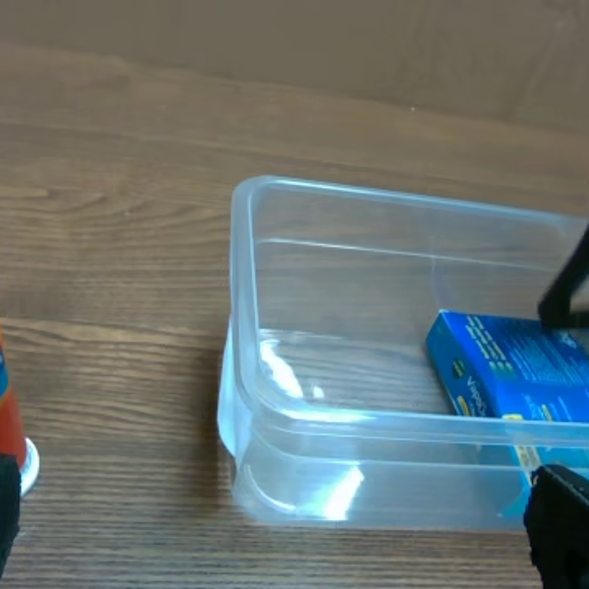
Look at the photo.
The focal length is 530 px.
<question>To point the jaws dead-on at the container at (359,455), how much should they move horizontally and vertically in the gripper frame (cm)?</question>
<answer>Right: 2.8 centimeters; down: 4.9 centimeters</answer>
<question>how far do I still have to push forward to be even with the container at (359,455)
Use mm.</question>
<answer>61 millimeters</answer>
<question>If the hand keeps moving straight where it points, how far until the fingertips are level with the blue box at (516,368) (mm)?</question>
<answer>158 millimeters</answer>
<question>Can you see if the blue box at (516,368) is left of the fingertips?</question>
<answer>No</answer>
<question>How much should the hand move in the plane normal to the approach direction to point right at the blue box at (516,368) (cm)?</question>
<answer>Right: 12.5 centimeters; down: 8.1 centimeters</answer>
